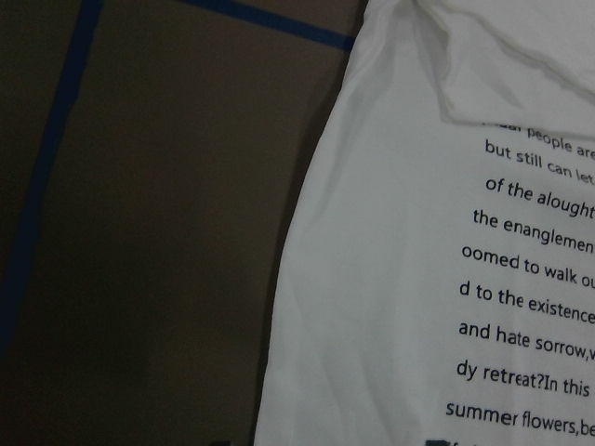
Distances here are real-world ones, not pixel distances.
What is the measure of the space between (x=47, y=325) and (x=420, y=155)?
0.21 m

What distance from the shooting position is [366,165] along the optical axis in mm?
242

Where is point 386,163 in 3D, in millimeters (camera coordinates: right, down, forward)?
(50, -35, 245)

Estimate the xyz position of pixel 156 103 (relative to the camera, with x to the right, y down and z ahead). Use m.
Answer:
(-0.071, -0.061, 0.218)

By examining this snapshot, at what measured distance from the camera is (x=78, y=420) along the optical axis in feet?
0.62

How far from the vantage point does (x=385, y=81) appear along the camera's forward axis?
255 mm

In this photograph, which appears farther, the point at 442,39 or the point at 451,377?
the point at 442,39

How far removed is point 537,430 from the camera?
24.2 cm

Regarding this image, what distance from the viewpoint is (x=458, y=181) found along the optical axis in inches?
10.06

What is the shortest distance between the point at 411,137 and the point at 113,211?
0.17 metres

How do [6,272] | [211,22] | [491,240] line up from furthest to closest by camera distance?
[491,240]
[211,22]
[6,272]

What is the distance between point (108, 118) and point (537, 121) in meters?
0.26

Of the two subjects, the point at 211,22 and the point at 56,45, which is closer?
the point at 56,45

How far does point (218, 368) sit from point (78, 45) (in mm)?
172

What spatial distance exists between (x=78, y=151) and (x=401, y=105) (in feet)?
0.58

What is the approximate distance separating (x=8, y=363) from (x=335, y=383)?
148 millimetres

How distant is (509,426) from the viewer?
23.9 cm

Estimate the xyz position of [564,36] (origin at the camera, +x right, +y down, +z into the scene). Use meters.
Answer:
(0.186, -0.132, 0.299)

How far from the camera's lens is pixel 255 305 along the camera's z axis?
21.5 centimetres

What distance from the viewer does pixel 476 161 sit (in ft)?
0.86

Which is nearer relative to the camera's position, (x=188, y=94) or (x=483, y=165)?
(x=188, y=94)

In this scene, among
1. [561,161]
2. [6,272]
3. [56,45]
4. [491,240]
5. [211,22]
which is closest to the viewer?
[6,272]

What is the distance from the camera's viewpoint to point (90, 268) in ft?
0.65
